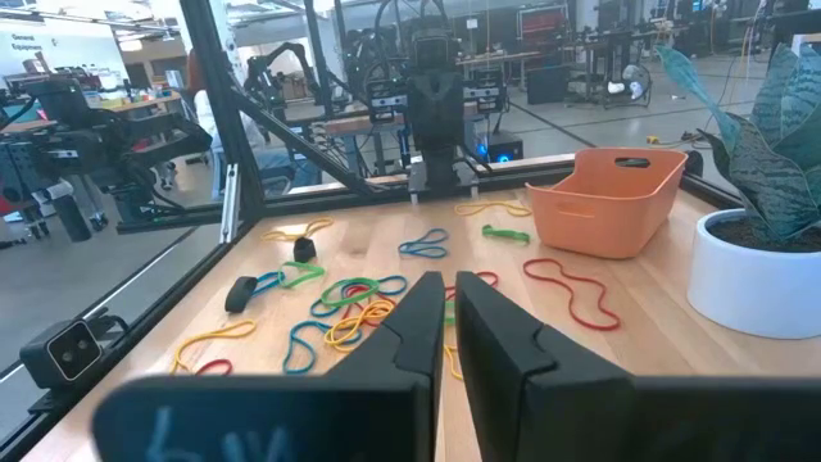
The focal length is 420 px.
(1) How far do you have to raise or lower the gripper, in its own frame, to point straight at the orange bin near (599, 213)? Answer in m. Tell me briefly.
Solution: You'd move 0.086 metres down.
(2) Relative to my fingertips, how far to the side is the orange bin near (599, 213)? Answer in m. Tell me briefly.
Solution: Just about 0.194 metres right.
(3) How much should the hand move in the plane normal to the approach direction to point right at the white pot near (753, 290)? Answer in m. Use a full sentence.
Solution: It's 0.267 metres right and 0.108 metres down in the gripper's frame.
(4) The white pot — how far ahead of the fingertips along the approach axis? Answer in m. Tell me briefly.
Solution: Roughly 0.198 metres ahead of the tips.
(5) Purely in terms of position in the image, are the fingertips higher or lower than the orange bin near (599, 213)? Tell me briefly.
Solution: The fingertips are lower in the image.
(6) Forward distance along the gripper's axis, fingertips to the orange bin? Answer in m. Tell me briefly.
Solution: About 0.327 metres along the axis.
